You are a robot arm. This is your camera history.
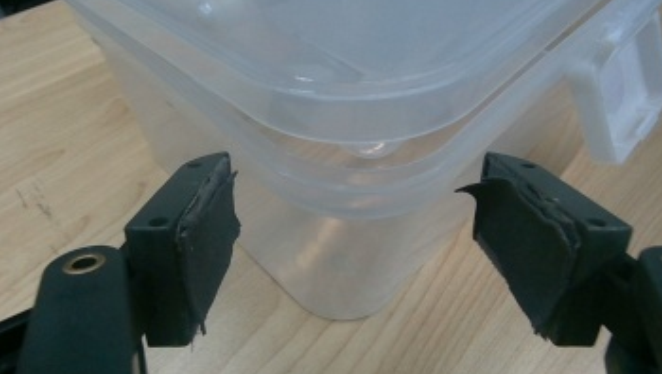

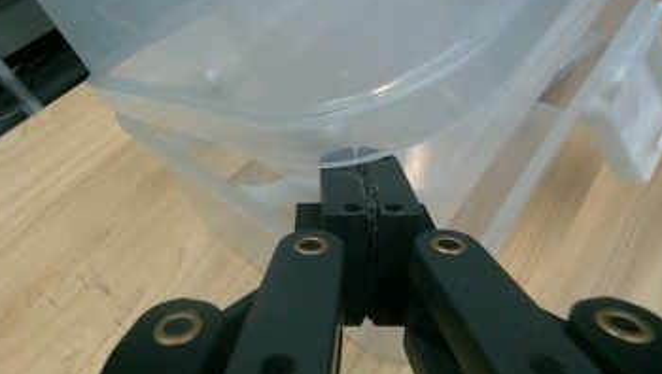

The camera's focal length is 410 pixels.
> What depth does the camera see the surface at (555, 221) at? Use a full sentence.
The surface at (555, 221) lies at roughly 23.6 cm from the camera.
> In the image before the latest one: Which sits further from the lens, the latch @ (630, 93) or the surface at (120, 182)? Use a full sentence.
In terms of distance to the camera, between the surface at (120, 182) and the latch @ (630, 93) the larger belongs to the surface at (120, 182).
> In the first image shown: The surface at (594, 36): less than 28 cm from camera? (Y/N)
Y
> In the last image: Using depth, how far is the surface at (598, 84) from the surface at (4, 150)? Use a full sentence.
The estimated distance from the surface at (4, 150) to the surface at (598, 84) is 43.4 cm.
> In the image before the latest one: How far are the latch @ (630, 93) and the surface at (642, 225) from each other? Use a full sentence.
The distance separating the latch @ (630, 93) and the surface at (642, 225) is roughly 7.8 cm.
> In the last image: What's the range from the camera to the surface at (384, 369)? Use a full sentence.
The estimated depth of the surface at (384, 369) from the camera is 20.0 cm.
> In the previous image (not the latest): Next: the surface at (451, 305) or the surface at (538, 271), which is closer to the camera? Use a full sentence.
Depth-wise, of the surface at (451, 305) and the surface at (538, 271), the nearer is the surface at (538, 271).
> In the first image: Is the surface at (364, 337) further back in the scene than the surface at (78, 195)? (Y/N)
N
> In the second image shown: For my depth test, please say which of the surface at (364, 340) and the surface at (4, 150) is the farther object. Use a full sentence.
Given the surface at (364, 340) and the surface at (4, 150), the farther one from the lens is the surface at (4, 150).
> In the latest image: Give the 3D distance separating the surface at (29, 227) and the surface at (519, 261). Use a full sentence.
A string stretched from the surface at (29, 227) to the surface at (519, 261) would measure 32.6 cm.
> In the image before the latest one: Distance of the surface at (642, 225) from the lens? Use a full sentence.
The distance between the camera and the surface at (642, 225) comes out to 21.7 cm.
